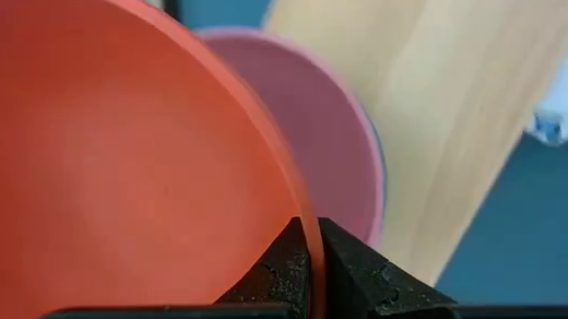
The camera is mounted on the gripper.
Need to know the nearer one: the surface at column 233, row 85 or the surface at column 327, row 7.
The surface at column 233, row 85 is closest.
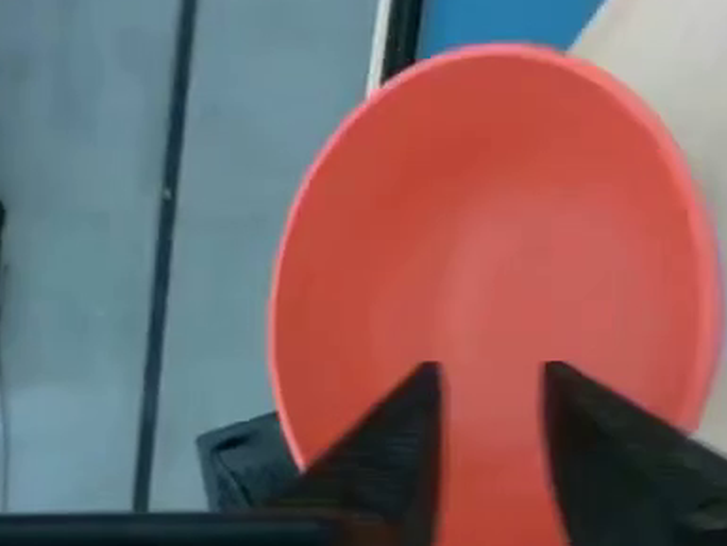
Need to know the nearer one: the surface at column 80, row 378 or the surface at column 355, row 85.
The surface at column 355, row 85 is closest.
